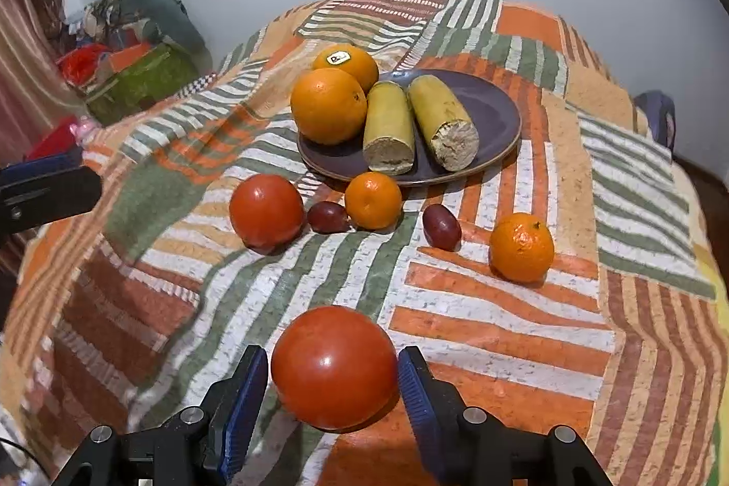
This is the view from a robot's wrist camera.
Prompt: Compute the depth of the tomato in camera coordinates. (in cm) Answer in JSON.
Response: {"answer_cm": 17.7}

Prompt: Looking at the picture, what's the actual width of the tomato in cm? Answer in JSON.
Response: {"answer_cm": 4.5}

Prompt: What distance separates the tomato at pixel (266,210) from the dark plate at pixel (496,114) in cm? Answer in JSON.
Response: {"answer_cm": 20.0}

